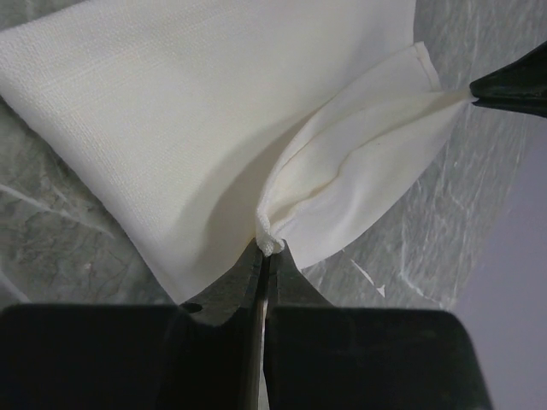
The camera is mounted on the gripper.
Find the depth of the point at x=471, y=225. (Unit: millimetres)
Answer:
505 mm
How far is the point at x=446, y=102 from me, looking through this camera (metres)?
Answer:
0.237 m
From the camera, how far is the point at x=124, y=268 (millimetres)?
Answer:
152 mm
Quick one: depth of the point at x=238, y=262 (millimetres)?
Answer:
109 mm
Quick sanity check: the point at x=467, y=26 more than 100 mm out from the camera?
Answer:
yes
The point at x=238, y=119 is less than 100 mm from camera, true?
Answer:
no
